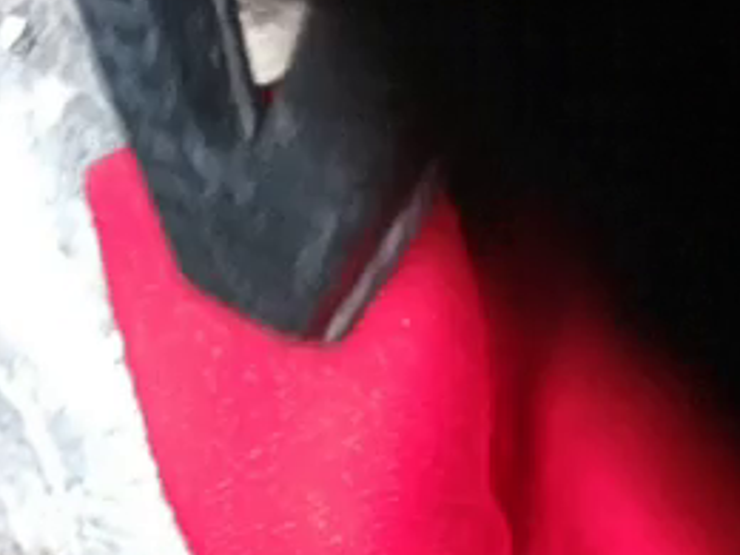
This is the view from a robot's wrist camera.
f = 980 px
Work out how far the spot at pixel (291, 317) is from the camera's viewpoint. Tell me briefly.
It's 7.5 cm away.
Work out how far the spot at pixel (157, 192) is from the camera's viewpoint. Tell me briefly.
It's 7.7 cm away.
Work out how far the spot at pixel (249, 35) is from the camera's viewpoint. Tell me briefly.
It's 11.0 cm away.
